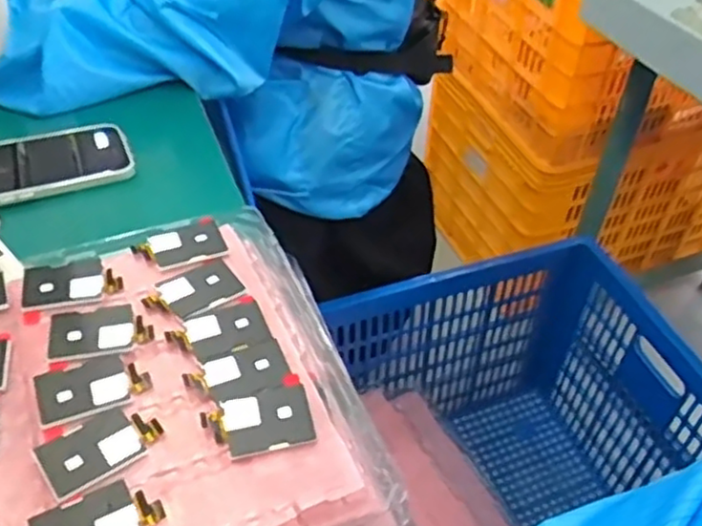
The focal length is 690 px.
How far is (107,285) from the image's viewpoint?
0.453 metres

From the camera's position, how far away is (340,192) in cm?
95.3

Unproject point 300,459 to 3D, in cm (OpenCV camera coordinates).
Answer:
(-2.7, 10.6, 37.2)

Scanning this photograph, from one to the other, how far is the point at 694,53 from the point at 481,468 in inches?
31.80

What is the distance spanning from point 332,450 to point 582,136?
1.008m

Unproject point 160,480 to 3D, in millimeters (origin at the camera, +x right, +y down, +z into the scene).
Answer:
(-97, 112, 360)

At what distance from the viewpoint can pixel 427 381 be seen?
3.970 ft

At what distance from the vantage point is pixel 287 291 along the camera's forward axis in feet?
1.552

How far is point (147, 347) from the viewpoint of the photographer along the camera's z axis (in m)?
0.420

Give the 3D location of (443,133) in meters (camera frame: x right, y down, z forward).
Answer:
(0.210, -0.291, 1.554)

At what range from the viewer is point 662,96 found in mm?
1251

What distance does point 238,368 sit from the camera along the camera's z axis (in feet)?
1.336

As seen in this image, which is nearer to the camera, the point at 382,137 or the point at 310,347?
the point at 310,347

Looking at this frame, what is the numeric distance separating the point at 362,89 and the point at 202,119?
27.6 centimetres

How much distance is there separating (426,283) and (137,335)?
2.210 feet

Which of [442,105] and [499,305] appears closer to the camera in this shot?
[499,305]

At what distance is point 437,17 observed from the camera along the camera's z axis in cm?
99.1

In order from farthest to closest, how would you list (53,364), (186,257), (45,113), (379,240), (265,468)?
(379,240), (45,113), (186,257), (53,364), (265,468)

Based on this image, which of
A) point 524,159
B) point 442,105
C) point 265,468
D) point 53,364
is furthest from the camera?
point 442,105

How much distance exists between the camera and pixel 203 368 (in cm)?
40.8

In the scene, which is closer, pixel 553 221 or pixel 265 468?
pixel 265 468

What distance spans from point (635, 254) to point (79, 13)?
132.4 centimetres

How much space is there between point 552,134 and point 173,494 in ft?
3.368
